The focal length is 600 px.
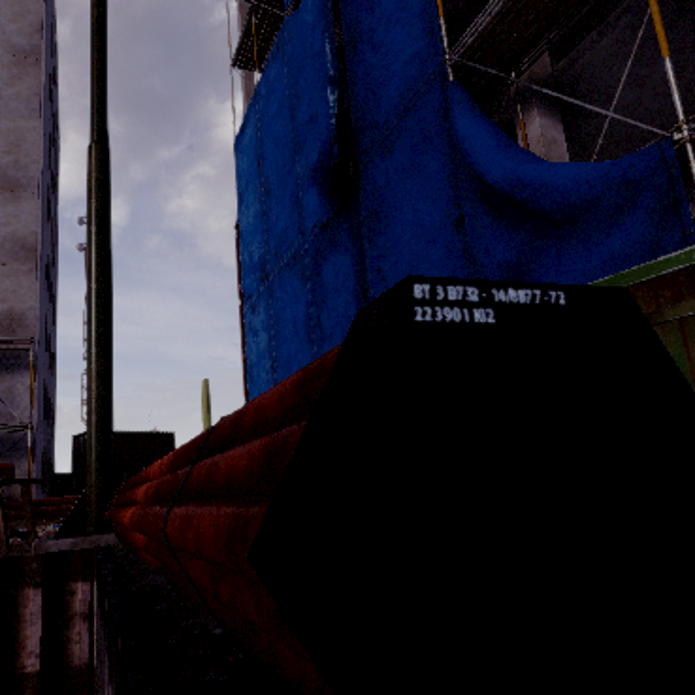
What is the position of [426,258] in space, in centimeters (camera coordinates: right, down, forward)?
(156, -175, 1190)

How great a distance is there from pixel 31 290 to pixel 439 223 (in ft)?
82.8

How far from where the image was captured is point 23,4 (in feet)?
108

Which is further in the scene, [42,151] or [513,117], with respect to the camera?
[42,151]

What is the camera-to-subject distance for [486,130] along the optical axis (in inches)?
378

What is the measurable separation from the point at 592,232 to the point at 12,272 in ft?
96.4

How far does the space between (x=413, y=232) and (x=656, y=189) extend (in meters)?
5.78

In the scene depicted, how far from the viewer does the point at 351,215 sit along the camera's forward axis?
15246mm

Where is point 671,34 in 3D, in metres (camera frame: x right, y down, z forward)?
(5.62, -5.43, 10.54)

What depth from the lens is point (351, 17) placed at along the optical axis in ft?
50.0

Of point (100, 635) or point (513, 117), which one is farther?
point (513, 117)

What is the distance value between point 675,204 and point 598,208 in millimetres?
994

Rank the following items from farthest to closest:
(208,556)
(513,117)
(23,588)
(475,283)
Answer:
(513,117), (23,588), (208,556), (475,283)

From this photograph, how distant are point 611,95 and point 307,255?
30.0ft

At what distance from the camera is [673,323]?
3.92 m

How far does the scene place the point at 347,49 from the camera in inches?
609

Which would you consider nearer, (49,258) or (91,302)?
(91,302)

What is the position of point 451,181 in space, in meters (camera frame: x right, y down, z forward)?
(1.90, -3.05, 11.11)

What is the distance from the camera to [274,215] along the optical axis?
21419mm

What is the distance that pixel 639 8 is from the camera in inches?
388

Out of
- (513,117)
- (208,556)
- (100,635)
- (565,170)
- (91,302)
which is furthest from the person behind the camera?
(513,117)

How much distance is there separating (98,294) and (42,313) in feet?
87.4

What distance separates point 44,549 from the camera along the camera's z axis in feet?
23.5
